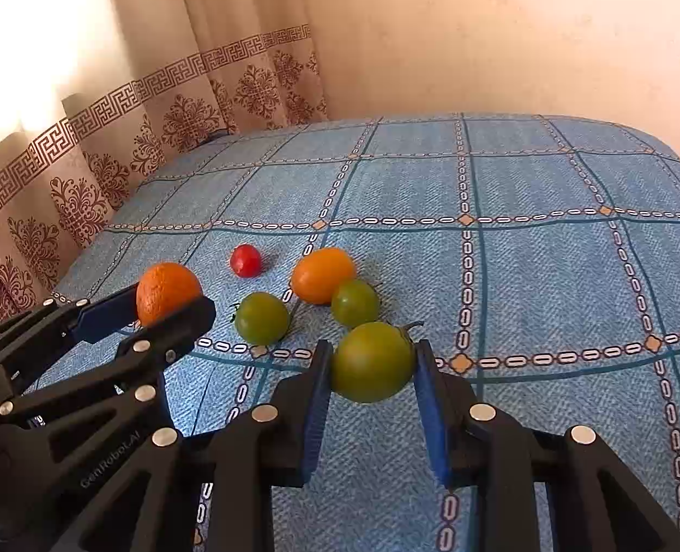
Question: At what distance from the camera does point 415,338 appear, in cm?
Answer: That's 19.9 cm.

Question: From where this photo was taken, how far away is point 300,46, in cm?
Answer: Estimated at 94.1 cm.

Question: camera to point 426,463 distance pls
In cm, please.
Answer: Approximately 14.2 cm.

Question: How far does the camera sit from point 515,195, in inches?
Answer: Depth: 10.8 in.

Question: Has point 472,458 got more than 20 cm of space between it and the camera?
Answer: no

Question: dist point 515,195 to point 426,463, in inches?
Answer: My estimate is 9.7 in.

